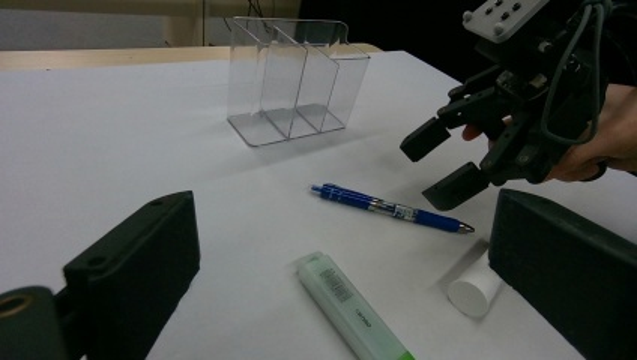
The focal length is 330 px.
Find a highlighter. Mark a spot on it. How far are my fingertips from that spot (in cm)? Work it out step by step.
Where the fingertips would meet: pixel (346, 201), depth: about 11.4 cm
Highlighter: pixel (368, 335), depth: about 18.3 cm
Ahead = object depth - fingertip depth = 18.3 - 11.4 = 6.9 cm
Right of the fingertips: about 1.9 cm
Down from the fingertips: about 8.0 cm
Distance = sqrt(ahead^2 + right^2 + down^2) = sqrt(6.9^2 + 1.9^2 + 8.0^2) = 10.7 cm
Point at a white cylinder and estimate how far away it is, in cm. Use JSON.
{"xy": [472, 290], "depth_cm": 21.6}
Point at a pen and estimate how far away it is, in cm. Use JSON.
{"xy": [331, 191], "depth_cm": 28.2}
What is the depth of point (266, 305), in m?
0.199
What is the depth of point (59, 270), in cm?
18.6
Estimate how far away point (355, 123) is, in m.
0.399
